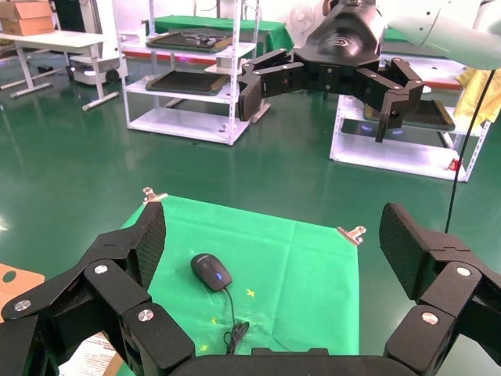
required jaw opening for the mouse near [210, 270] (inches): 2.2
